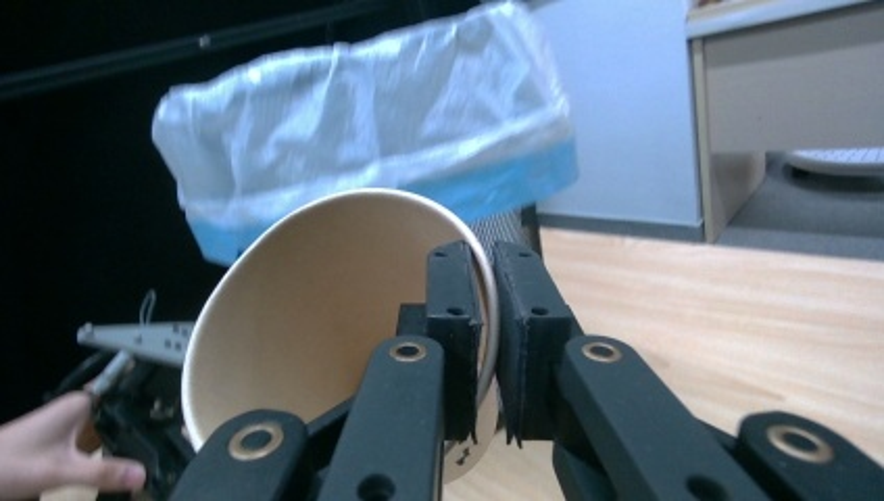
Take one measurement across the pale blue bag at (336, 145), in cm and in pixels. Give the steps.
True span ≈ 21.4 cm
Edges: (175, 182), (563, 94)
Apparent span = sqrt((563 - 175)^2 + (182 - 94)^2) = 398 px
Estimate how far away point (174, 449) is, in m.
0.326
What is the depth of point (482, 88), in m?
0.214
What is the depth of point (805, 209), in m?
1.514
